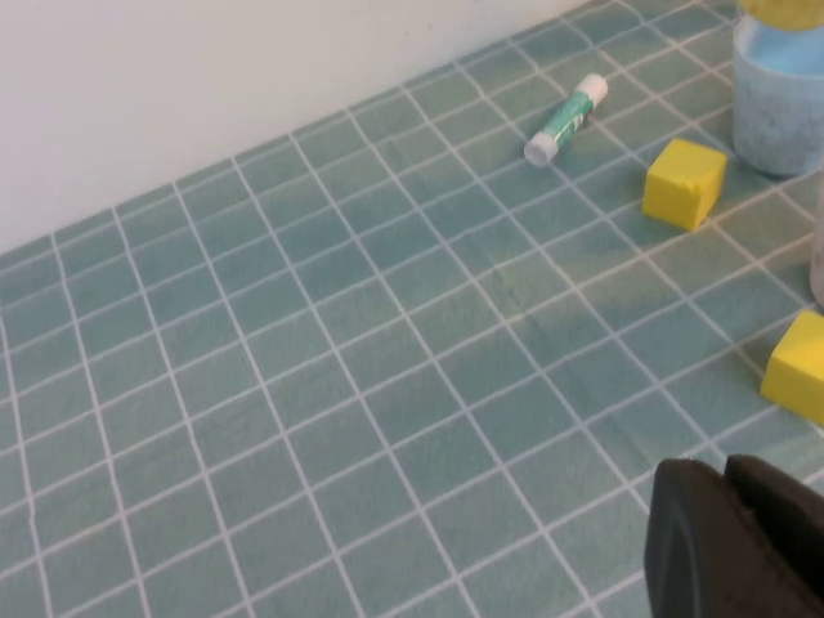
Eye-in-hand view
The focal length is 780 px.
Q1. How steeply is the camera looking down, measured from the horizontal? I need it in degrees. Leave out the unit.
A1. 50

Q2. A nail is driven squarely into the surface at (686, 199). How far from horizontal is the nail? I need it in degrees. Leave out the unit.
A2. 1

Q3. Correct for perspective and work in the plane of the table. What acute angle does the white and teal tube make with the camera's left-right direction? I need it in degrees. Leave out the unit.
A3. 49

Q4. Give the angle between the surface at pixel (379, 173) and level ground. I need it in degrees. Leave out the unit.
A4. 0

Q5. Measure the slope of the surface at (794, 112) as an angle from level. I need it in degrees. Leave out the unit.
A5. 79

